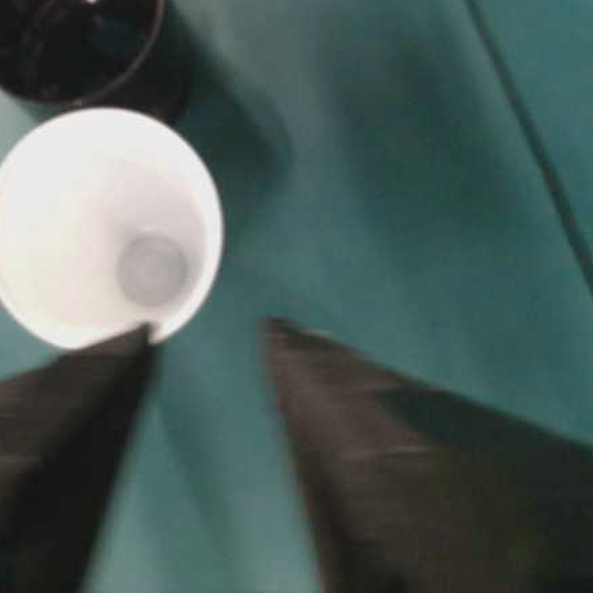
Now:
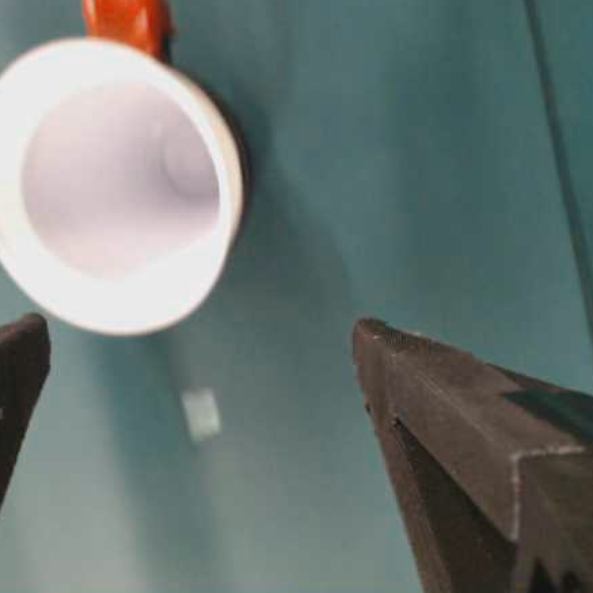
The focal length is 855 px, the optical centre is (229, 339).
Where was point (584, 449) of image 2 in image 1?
on the gripper
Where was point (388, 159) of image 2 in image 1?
[319, 35]
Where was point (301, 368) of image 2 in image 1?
[265, 232]
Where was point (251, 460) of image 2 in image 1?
[227, 331]
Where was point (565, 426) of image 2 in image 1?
on the gripper
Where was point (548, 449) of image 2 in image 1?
on the gripper
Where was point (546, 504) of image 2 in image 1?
on the gripper
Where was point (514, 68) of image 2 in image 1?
out of view
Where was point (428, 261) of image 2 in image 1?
[370, 116]
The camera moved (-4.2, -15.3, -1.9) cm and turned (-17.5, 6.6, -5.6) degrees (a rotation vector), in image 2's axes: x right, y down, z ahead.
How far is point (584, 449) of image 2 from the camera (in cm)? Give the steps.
Same point in image 1: it moves with the camera, so can't triangulate
Depth ≈ 6.8 cm
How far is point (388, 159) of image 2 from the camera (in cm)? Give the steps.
Same point in image 1: (319, 35)
Lens distortion: small
With the camera's turn undone = (319, 35) rotated by (17.5, -6.6, 5.6) degrees = (275, -294)
Disparity in y = -294 - 159 = -453 px
Pixels from centre = -294 - 339 = -633 px
Depth = (focal length * move down - pixels from centre * move ahead) / disparity = (855 * (-15.3) - (-633) * (-1.9)) / (-453) = (-13081.5 - 1202.7) / (-453) = -14284.2 / (-453) = 31.5 cm
